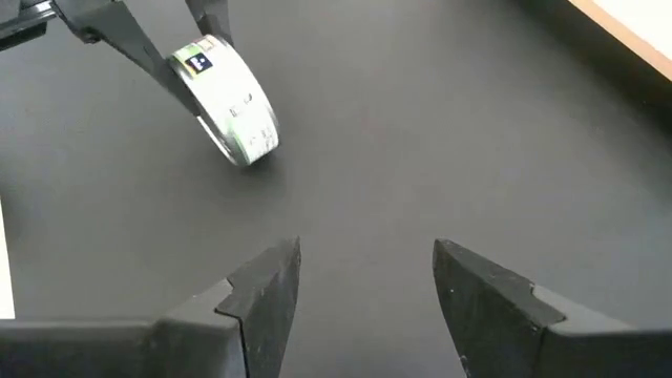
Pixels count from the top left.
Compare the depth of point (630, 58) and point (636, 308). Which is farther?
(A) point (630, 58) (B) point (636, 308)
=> (A)
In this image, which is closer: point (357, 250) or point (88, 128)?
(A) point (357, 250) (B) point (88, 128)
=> (A)
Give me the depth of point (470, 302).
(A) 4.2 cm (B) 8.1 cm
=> (B)
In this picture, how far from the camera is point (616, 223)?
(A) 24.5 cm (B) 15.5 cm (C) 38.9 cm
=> (A)
